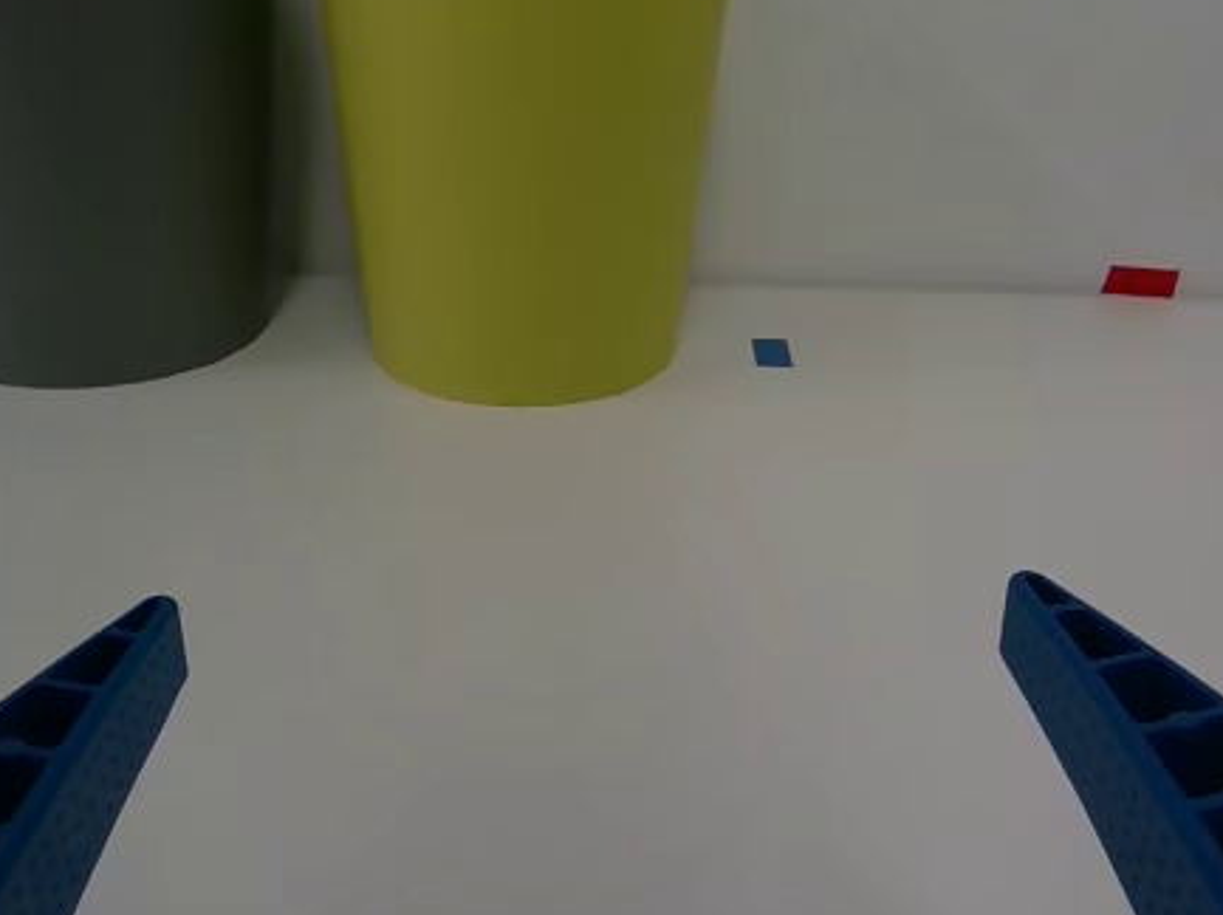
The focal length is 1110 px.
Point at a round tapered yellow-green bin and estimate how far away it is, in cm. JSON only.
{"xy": [521, 128], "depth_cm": 45.6}
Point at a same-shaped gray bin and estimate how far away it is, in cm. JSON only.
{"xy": [97, 114], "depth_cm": 47.1}
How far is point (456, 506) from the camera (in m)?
0.43
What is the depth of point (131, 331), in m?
0.52
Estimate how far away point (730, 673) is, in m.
0.34
